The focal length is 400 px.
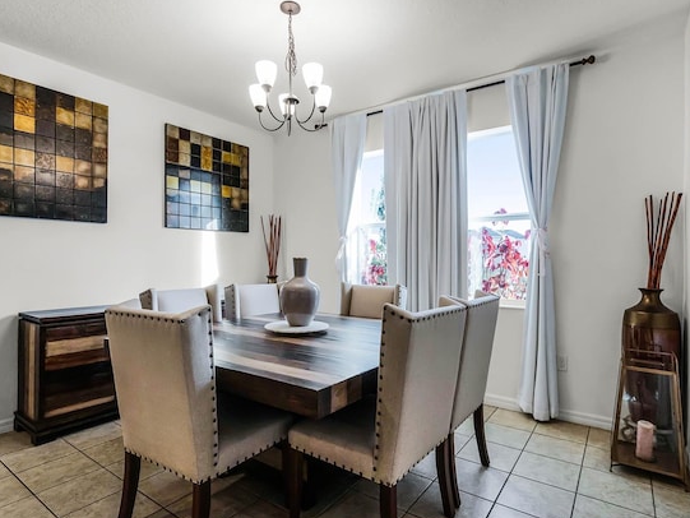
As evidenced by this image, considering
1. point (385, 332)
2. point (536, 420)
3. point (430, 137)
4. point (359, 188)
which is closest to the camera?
point (385, 332)

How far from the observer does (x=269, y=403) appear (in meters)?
1.45

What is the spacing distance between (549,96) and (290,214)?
2816mm

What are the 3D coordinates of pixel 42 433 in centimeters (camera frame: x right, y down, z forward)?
(-189, 109, 259)

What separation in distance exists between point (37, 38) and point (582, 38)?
3577 millimetres

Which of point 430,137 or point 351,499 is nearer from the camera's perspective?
point 351,499

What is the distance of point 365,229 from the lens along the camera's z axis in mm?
4137

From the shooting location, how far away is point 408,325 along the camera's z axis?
52.6 inches

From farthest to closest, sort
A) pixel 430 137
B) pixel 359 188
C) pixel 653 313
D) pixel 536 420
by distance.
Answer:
pixel 359 188 → pixel 430 137 → pixel 536 420 → pixel 653 313

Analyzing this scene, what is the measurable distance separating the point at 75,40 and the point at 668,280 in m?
4.14

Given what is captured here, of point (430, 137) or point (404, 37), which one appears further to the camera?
point (430, 137)

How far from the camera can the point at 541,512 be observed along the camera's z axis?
1823 millimetres

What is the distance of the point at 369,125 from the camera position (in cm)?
396

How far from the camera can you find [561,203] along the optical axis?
2.88 meters

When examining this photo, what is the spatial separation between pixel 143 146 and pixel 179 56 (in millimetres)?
981

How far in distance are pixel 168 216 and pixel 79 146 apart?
86 cm

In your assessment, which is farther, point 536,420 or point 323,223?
point 323,223

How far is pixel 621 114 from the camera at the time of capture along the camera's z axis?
8.72 feet

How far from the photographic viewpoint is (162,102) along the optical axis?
3698 mm

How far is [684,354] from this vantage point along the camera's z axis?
238 centimetres

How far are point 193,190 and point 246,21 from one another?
6.17 feet

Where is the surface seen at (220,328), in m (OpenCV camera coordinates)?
(-0.73, 0.40, 2.37)

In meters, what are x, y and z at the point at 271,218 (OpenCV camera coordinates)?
(-0.85, -0.46, 4.68)
